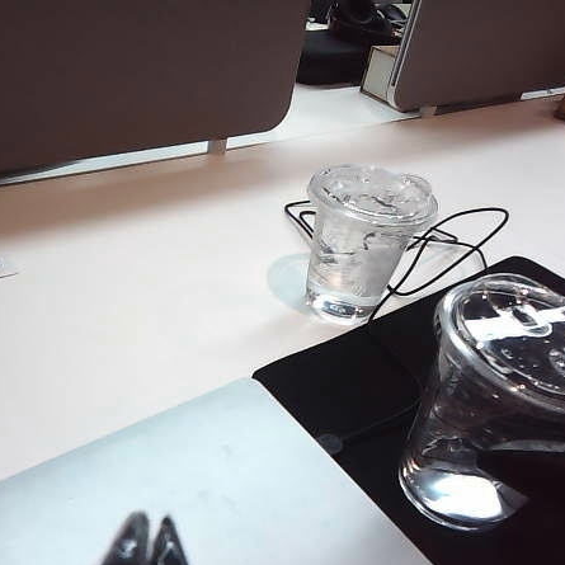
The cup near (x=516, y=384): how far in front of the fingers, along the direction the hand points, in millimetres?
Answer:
145mm.
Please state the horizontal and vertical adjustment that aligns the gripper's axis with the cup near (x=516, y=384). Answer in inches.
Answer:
Right: 5.7in, then down: 3.0in.
